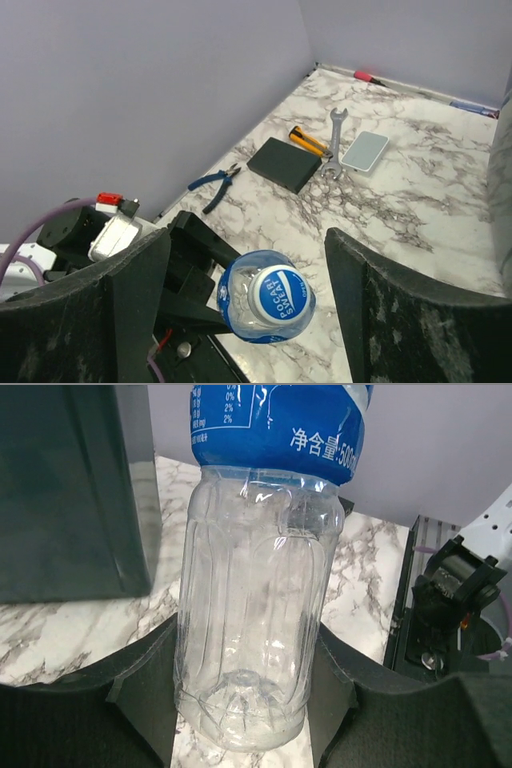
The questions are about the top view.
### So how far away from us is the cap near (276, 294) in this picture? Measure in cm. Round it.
Estimated at 16cm.

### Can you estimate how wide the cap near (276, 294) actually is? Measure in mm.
About 29mm across.

